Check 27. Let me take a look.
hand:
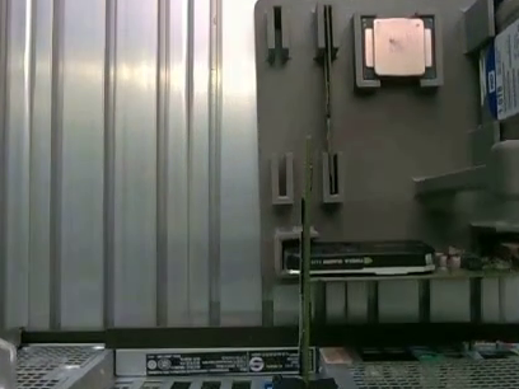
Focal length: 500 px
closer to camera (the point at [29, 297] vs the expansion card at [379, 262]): expansion card at [379, 262]
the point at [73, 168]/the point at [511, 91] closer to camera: point at [511, 91]
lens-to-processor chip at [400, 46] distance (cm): 36.5
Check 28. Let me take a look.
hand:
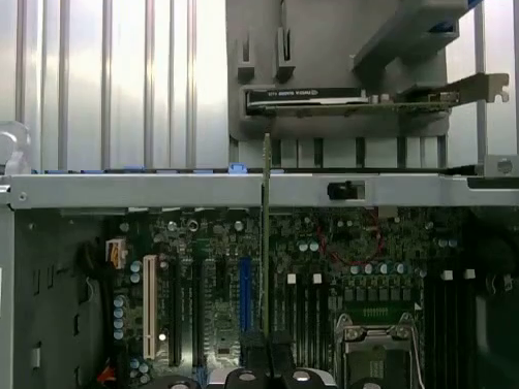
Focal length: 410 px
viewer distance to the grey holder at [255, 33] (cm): 37.5
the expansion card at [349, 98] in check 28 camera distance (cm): 30.7
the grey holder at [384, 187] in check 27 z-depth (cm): 37.2
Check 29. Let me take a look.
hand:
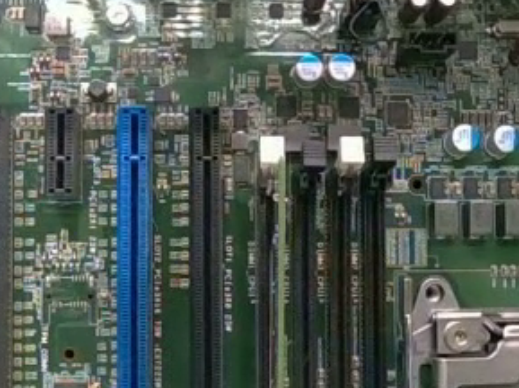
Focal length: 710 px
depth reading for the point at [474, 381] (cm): 20.2
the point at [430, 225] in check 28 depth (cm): 37.1
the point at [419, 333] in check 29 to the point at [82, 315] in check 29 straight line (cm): 9.9
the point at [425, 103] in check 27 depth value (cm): 37.5
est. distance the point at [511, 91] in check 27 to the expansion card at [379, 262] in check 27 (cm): 14.6
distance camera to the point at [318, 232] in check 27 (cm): 36.8
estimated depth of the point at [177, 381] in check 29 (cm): 20.2
